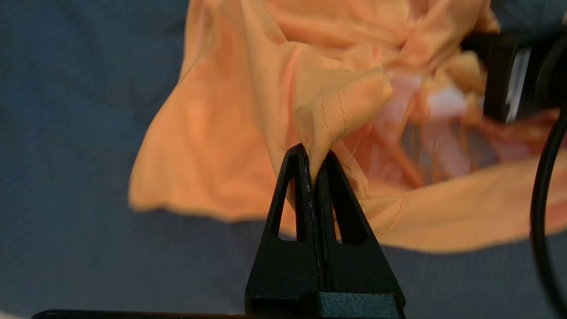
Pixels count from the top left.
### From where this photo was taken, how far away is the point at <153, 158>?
~0.194 m

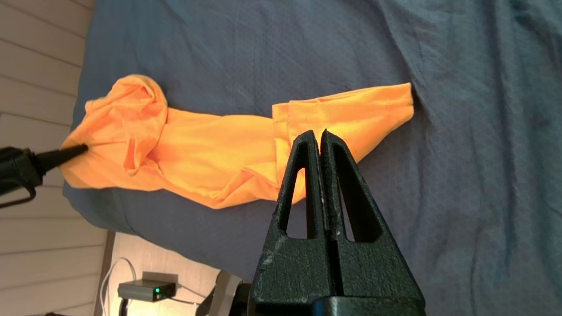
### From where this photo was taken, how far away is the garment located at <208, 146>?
~0.430 m

